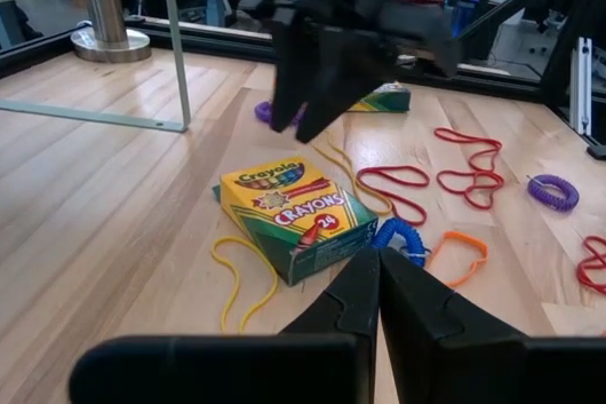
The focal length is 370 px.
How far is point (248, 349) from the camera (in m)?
0.04
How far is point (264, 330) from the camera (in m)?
0.20
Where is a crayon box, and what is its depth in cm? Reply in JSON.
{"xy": [304, 220], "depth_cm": 23.8}
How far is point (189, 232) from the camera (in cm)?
25.7
